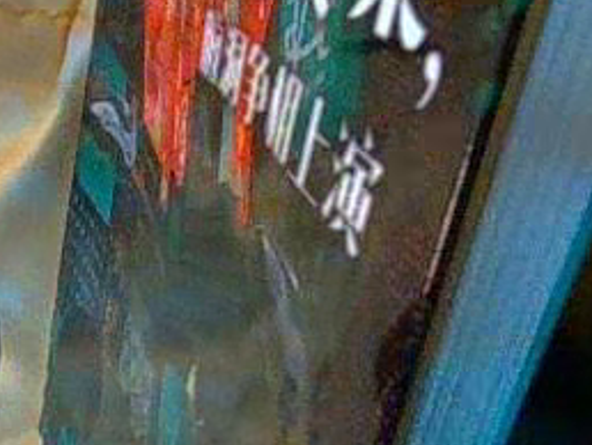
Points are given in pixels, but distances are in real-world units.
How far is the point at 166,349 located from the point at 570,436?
0.057m

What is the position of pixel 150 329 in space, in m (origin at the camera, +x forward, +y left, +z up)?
(0.127, 0.021, -0.015)

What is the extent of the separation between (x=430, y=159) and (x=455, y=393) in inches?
0.62

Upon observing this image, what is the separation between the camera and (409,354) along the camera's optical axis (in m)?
0.064

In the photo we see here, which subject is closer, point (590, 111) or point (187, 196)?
point (590, 111)

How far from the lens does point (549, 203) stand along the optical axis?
0.062 m

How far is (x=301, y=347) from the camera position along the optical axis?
3.01 inches

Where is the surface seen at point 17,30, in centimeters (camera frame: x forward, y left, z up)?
(19.2, 6.0, 4.1)

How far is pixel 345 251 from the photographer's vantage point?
7.1 centimetres

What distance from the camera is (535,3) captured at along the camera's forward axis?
5.9 cm

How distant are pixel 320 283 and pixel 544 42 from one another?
2.5 centimetres

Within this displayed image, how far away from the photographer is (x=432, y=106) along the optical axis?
0.063m

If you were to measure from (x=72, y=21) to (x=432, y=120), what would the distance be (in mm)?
148

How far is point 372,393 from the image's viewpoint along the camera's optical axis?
6.7 cm

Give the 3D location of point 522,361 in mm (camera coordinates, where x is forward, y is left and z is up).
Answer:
(64, -15, -9)

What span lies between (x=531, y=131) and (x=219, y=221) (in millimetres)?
43

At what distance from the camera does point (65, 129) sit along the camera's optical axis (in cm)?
19.1

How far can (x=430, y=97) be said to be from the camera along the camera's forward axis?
6.4cm

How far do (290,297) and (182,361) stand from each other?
1.45 inches
